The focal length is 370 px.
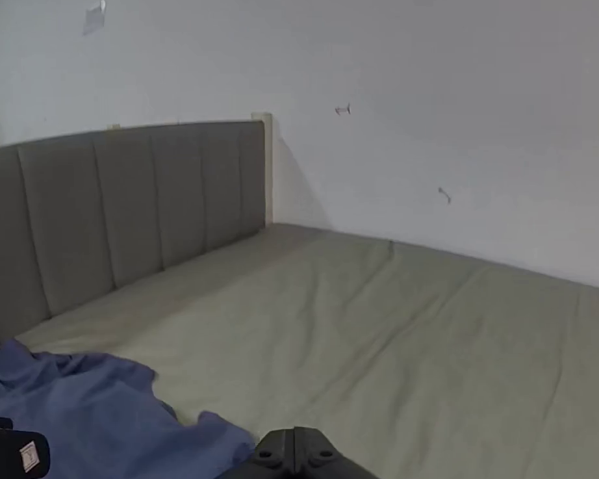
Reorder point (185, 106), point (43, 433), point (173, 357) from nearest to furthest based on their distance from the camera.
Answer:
1. point (43, 433)
2. point (173, 357)
3. point (185, 106)

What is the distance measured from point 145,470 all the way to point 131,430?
0.055 m

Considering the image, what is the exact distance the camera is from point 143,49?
142.9 centimetres

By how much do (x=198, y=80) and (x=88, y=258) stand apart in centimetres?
91.8

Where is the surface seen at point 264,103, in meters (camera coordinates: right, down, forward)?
(-0.119, -0.471, 1.226)

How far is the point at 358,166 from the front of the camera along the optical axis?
3.689ft

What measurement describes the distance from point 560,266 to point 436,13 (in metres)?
0.790

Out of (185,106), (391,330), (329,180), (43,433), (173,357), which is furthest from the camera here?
(185,106)

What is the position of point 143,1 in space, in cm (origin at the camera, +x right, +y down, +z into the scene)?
(-68.4, -109.1, 136.0)

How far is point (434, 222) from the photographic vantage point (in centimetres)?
105.1

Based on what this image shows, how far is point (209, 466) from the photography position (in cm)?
33.2

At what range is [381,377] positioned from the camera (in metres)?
0.496

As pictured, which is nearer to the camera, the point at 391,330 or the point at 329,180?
the point at 391,330

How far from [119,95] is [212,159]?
0.981 meters

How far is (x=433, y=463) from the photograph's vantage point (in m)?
0.343

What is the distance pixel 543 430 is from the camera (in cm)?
37.1

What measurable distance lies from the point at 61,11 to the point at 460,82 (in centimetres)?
223.6

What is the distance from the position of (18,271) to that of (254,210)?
29.64 inches

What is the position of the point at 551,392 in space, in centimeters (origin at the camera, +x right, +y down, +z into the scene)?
(38.4, 21.9, 44.0)

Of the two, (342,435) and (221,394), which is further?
(221,394)

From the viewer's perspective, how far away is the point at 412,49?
951mm

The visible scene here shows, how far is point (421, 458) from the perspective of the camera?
350mm
